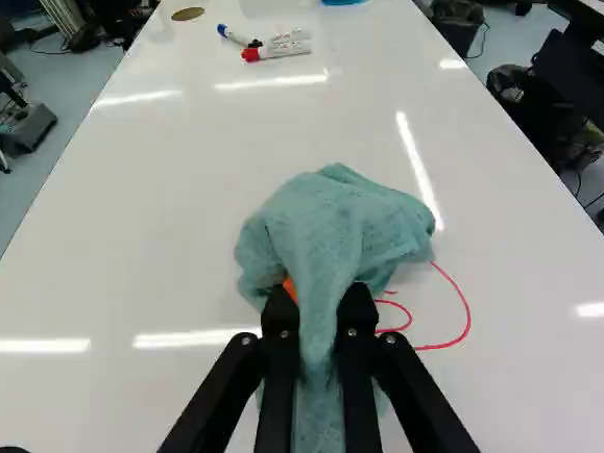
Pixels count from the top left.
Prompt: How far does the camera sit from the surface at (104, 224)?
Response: 275 millimeters

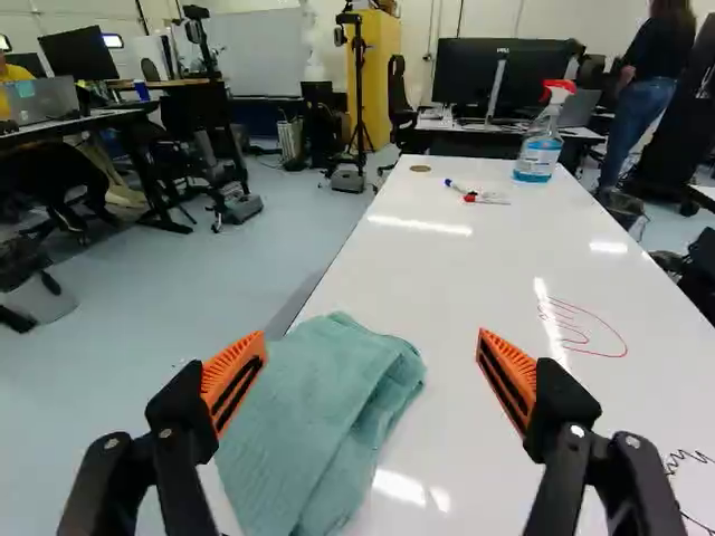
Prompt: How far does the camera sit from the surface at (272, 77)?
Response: 3939 millimeters

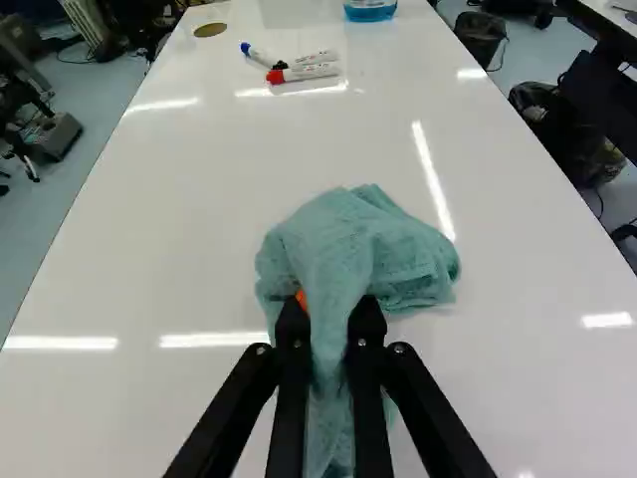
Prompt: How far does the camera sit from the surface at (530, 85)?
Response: 990 millimeters

